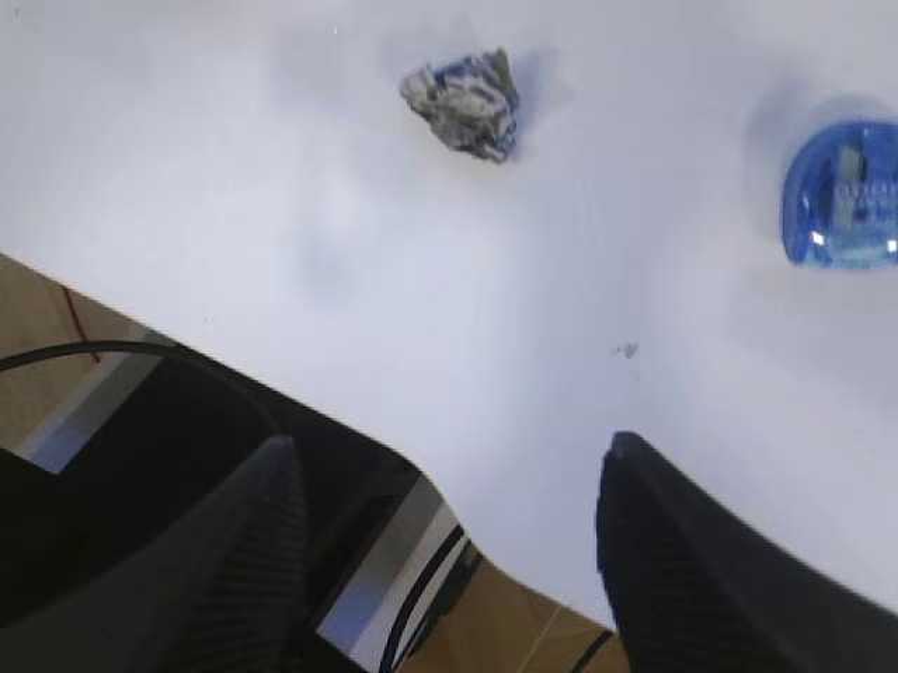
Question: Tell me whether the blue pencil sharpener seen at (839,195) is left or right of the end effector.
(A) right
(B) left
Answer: (A) right

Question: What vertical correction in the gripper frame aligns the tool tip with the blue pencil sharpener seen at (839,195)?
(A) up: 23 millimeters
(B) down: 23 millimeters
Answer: (A) up: 23 millimeters

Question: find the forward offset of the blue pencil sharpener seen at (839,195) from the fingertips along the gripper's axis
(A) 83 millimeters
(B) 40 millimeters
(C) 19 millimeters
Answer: (A) 83 millimeters

